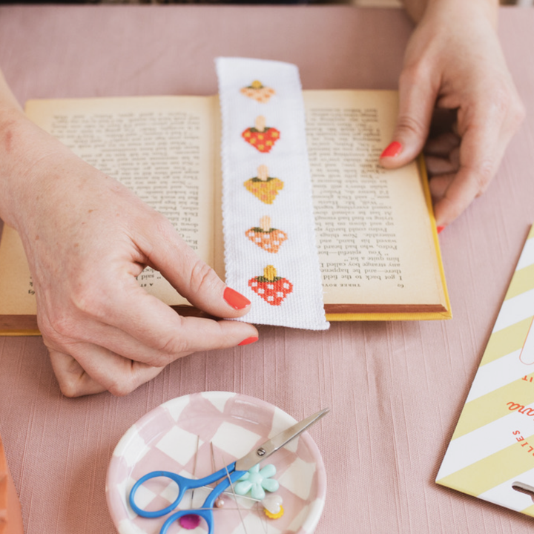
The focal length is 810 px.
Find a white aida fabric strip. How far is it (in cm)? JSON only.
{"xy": [268, 193], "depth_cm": 45.7}
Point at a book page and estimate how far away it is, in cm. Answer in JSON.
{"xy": [368, 206], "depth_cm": 45.7}
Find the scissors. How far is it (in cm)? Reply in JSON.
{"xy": [216, 476], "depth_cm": 36.1}
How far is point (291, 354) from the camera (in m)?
0.415
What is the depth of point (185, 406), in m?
0.378
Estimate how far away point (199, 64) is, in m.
0.544
